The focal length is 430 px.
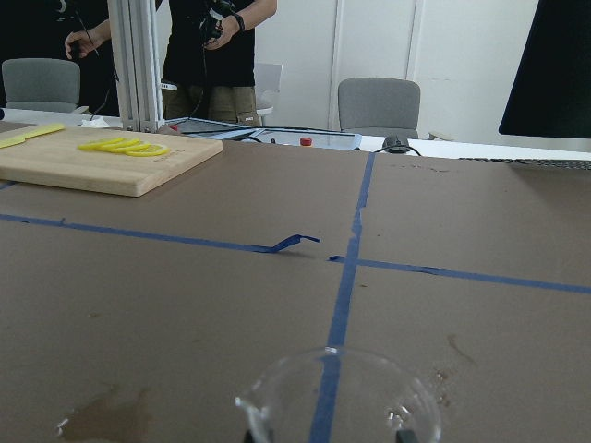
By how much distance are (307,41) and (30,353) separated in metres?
2.46

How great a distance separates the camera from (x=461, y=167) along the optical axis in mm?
643

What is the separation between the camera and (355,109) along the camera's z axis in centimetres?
213.0

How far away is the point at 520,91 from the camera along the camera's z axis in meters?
0.69

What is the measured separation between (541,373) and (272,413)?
0.15m

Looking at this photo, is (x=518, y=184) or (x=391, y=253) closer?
(x=391, y=253)

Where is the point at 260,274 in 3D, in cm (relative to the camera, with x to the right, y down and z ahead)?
(-2.7, 4.1, 32.3)

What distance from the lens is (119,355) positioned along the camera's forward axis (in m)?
0.23

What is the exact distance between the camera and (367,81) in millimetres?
2090

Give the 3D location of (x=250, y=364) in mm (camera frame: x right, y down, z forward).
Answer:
(-25, 78, 232)

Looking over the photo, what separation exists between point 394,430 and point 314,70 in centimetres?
248.7

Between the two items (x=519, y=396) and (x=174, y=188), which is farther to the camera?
(x=174, y=188)

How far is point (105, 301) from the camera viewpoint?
28.2 cm

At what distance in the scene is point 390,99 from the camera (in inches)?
84.06

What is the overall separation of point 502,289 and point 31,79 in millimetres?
2929

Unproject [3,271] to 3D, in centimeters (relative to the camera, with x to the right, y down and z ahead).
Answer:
(-21.5, 3.8, 31.2)

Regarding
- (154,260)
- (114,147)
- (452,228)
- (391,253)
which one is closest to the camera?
(154,260)

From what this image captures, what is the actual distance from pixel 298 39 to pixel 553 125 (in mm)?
1978

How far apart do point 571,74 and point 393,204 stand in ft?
1.43

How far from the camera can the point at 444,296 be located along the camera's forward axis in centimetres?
30.3

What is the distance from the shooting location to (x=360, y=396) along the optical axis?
0.702 ft

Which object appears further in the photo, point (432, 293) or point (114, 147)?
point (114, 147)

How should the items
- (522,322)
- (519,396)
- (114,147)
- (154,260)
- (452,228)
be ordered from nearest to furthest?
1. (519,396)
2. (522,322)
3. (154,260)
4. (452,228)
5. (114,147)
